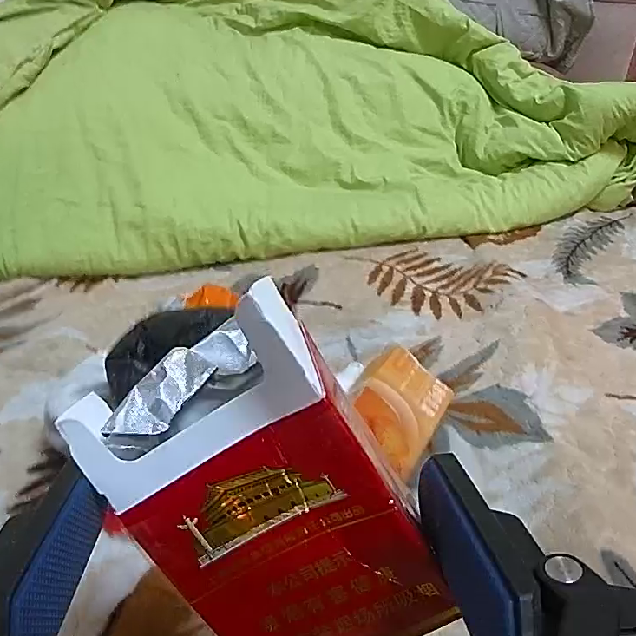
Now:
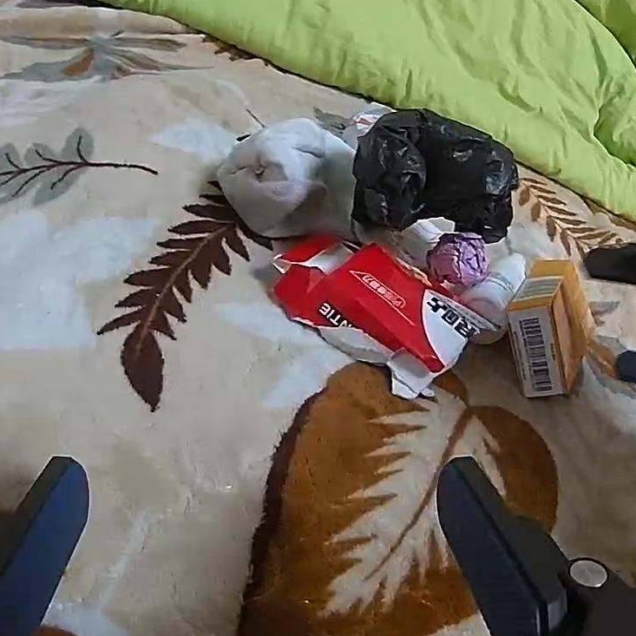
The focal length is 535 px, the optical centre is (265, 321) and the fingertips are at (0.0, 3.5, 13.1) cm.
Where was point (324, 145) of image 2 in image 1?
[96, 381]
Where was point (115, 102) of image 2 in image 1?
out of view
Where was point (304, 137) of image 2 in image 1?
[81, 381]
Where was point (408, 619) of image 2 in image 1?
out of view
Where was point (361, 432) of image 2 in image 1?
[167, 616]
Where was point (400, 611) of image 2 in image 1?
out of view
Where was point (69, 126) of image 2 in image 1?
out of view
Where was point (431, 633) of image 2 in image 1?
out of view
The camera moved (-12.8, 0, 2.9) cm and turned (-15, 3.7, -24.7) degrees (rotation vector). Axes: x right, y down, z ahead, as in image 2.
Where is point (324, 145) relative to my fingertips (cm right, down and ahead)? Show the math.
Match in image 1: (96, 381)
Lens distortion: small
Corrected for the turn = (96, 381) rotated by (15, -3.7, 24.7) degrees = (74, 156)
Parallax in x = 74 - 324 = -250 px
Pixels from centre = 74 - 265 = -191 px
Depth = (focal length * move right - pixels from centre * move ahead) / parallax = (535 * (-12.8) - (-191) * 2.9) / (-250) = (-6848 - (-553.9)) / (-250) = -6294.1 / (-250) = 25.2 cm
Right of the camera: about 2.9 cm
Down from the camera: about -8.7 cm
From the fingertips = (right, down, depth) - fingertips = (2.9, -8.7, 25.2) - (0.0, 3.5, 13.1) = (2.9, -12.2, 12.1) cm
If I closed now, would that point be between the fingertips? no
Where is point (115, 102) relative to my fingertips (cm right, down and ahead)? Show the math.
Match in image 1: out of view, so can't triangulate
Depth by eye: about 27.7 cm
Right of the camera: about -8.5 cm
Down from the camera: about -12.4 cm
From the fingertips = (right, down, depth) - fingertips = (-8.5, -12.4, 27.7) - (0.0, 3.5, 13.1) = (-8.5, -15.9, 14.6) cm
If I closed now, would that point be between the fingertips? no
